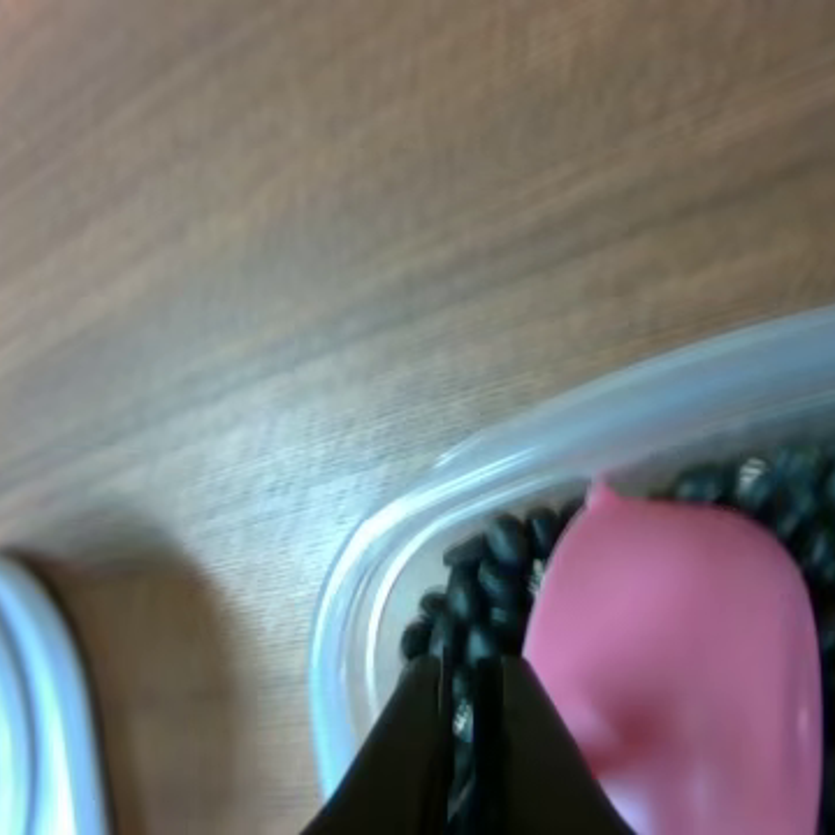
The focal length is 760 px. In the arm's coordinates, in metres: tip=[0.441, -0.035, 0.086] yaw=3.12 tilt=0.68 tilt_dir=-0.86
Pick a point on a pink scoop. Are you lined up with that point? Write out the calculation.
Pink scoop: at (694, 741)
Where the gripper would land if lowered straight down: (601, 619)
Error right in the image ≈ 0.018 m
Error up in the image ≈ -0.019 m
Image right, in the arm's axes = (cos(yaw), sin(yaw)) = (cos(3.12), sin(3.12)) = (-1.000, 0.022)
Image up, in the arm's axes = (-sin(yaw), cos(yaw)) = (-0.022, -1.000)
Move = error right * image right + error up * image up = 0.018 * (-1.000, 0.022) + (-0.019) * (-0.022, -1.000) = (-0.018, 0.019) m
Goal = tip + move = (0.441, -0.035) + (-0.018, 0.019) = (0.423, -0.016) m
Length of the move = sqrt((-0.018)^2 + 0.019^2) = 0.026 m
Lined up (within 0.02 m)? 0.026 >= 0.02, so no
